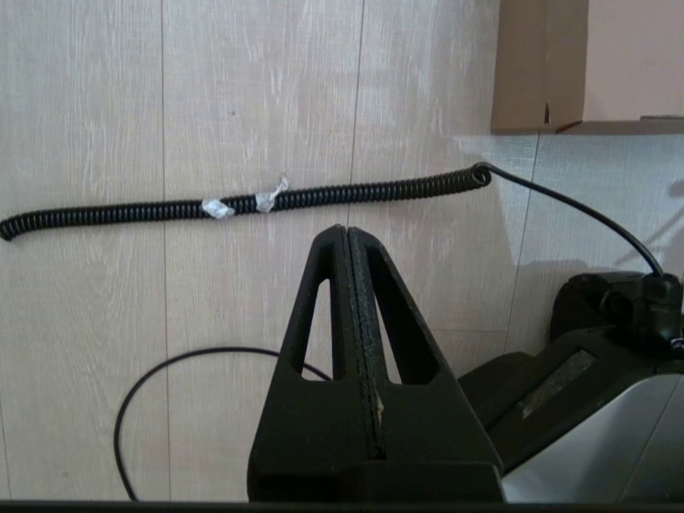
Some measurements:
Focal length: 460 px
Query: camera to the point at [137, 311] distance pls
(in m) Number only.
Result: 0.514
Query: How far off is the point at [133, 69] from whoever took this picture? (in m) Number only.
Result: 0.464
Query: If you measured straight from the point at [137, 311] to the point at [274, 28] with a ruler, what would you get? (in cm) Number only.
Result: 34.3
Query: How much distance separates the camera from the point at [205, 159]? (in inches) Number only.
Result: 19.4
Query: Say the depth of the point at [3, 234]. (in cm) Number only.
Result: 47.3
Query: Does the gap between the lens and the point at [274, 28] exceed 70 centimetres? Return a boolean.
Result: False
